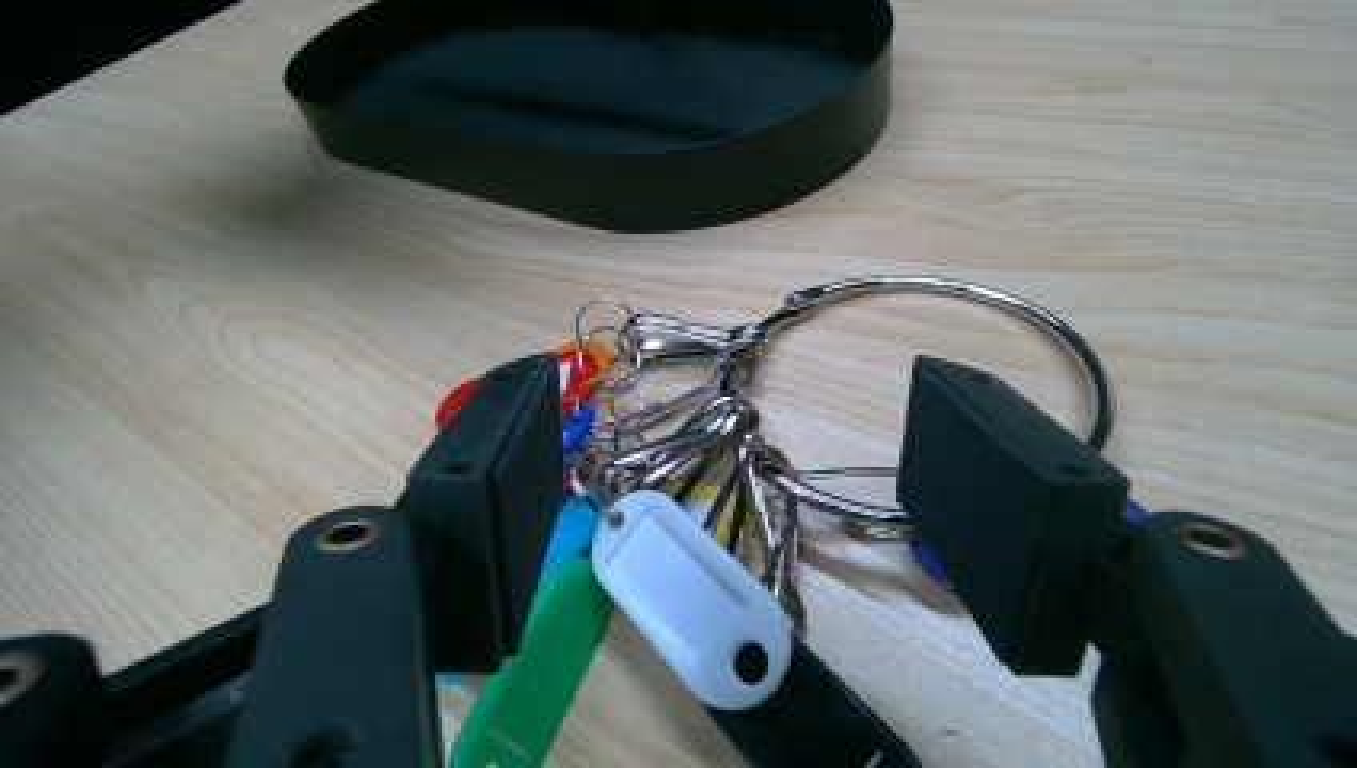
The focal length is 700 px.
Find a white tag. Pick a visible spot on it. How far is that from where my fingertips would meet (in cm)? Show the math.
Where the fingertips would meet: at (732, 424), depth: about 11.2 cm
White tag: at (708, 616), depth: about 12.1 cm
Ahead = object depth - fingertip depth = 12.1 - 11.2 = 0.9 cm
Right of the fingertips: about -0.3 cm
Down from the fingertips: about 3.4 cm
Straight-line distance = sqrt(ahead^2 + right^2 + down^2) = sqrt(0.9^2 + (-0.3)^2 + 3.4^2) = 3.5 cm
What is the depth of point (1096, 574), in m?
0.071
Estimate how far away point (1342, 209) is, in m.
0.186
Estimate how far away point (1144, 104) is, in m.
0.235
